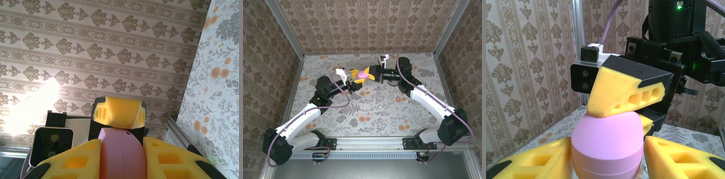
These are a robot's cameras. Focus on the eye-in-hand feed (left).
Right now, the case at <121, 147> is 1.9 cm from the gripper tips.
